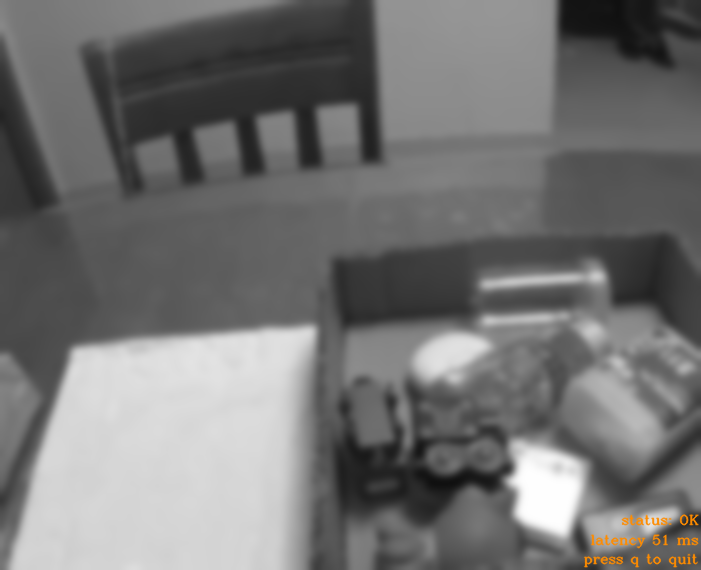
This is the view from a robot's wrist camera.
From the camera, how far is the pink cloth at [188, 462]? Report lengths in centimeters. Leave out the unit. 41.0
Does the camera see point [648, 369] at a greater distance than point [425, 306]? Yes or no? no
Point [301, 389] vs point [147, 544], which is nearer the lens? point [147, 544]
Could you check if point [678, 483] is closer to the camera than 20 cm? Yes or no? no
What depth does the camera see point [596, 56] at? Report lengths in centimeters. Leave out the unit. 311.8
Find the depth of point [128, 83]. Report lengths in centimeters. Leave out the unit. 83.5
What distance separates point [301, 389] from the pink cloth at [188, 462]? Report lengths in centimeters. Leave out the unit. 9.2
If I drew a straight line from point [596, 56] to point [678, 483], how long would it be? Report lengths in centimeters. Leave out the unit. 324.3
